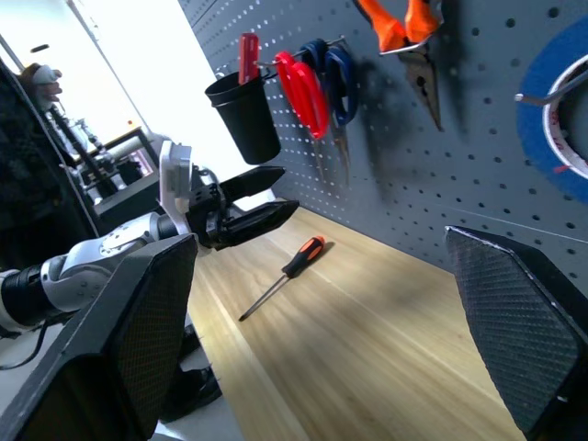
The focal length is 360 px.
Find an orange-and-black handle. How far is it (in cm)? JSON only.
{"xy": [313, 247], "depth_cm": 57.3}
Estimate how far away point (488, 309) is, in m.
0.08
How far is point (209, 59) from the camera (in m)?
0.70
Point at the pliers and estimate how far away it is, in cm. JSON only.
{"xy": [405, 41], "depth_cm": 25.7}
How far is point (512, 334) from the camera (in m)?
0.07
